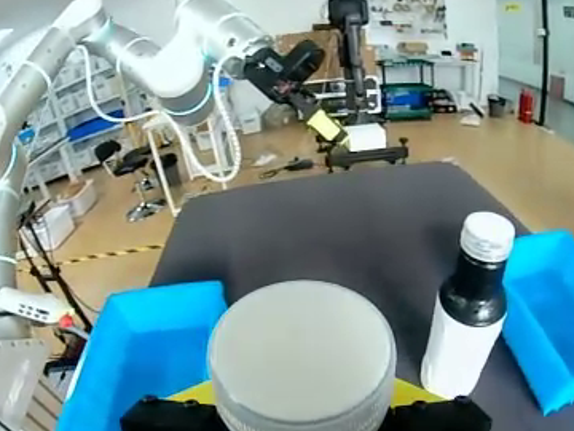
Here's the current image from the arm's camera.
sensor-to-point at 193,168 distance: 3.1 m.
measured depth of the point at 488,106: 3.8 m.
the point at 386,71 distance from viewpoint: 3.9 m.
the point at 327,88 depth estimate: 3.6 m.
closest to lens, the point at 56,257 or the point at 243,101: The point at 56,257.
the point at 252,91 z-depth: 4.1 m.
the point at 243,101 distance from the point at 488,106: 3.2 m.
